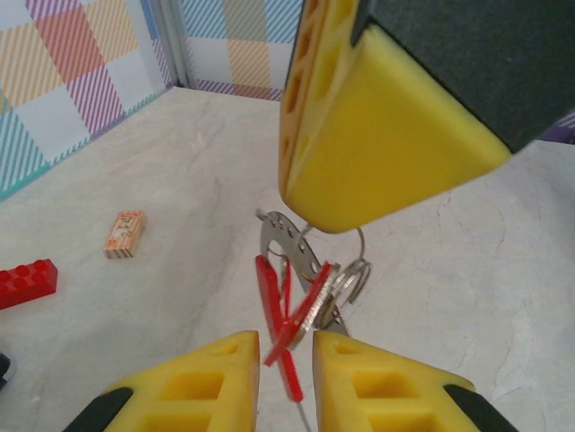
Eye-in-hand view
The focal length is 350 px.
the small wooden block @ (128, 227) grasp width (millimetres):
32
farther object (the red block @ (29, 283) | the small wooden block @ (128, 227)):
small wooden block
